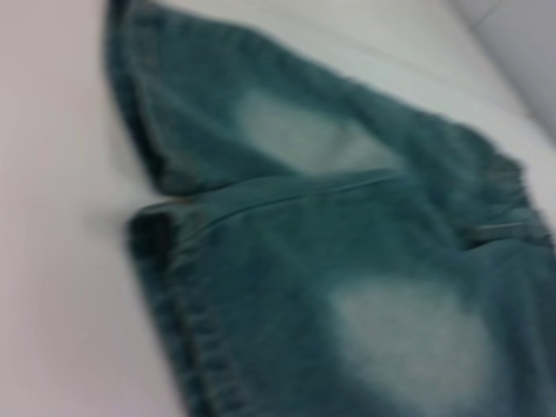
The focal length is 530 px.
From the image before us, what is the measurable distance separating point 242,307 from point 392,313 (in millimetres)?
117

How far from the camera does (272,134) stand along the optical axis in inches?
15.30

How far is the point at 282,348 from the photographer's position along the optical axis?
0.895ft

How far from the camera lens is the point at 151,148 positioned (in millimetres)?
303

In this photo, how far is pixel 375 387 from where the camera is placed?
0.30 m

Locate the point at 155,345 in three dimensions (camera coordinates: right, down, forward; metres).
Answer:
(-0.052, 0.059, 0.235)

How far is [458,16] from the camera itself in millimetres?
1067

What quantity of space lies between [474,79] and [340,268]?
65.8 cm

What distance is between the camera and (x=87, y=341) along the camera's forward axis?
217 millimetres

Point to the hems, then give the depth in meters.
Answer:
[166, 261], 0.262 meters

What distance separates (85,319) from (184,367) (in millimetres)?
48

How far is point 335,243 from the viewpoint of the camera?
337mm

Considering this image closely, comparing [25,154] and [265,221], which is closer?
[25,154]

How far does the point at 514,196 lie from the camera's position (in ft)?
1.74

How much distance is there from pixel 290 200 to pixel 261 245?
0.04 meters

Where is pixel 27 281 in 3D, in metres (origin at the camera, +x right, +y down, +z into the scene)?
(-0.100, 0.028, 0.217)

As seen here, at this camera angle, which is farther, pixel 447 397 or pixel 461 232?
pixel 461 232

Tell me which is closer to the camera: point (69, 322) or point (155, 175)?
point (69, 322)
